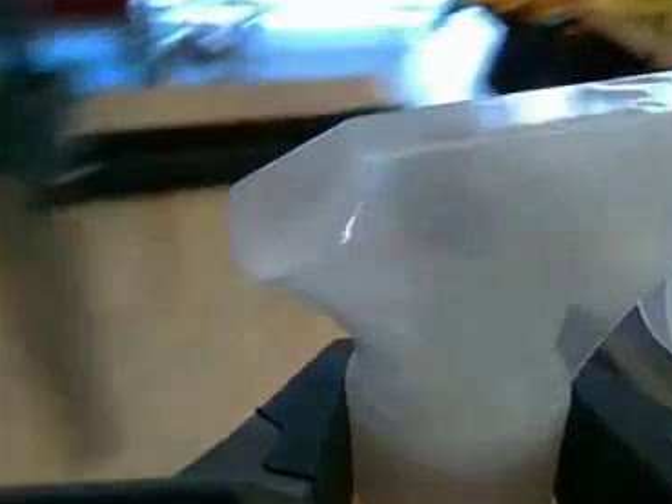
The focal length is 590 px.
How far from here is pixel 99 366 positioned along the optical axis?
14.03 inches

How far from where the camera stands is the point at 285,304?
40.5cm

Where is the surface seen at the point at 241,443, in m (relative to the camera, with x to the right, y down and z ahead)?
(-0.011, 0.022, 0.069)

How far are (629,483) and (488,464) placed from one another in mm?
20

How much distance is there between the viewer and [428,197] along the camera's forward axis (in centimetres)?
6.9

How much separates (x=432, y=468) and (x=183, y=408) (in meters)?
0.28

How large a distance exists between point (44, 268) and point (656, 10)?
968mm

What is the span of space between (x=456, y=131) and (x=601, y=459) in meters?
0.04

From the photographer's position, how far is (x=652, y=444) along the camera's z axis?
63 mm

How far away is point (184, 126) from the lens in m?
0.54

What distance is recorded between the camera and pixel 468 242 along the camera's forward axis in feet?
0.23

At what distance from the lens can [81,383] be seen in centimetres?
34.7

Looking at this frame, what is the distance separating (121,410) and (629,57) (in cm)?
91.9

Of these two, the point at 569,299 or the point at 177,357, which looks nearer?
the point at 569,299

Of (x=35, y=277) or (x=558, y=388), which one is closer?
(x=558, y=388)

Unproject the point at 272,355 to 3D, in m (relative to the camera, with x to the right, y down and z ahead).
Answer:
(-0.038, 0.065, 0.372)

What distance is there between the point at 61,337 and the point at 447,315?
0.35m

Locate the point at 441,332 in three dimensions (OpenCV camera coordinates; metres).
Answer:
(0.014, 0.010, 0.075)

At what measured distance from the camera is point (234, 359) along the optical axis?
0.37 metres

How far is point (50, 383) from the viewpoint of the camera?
34.6 centimetres
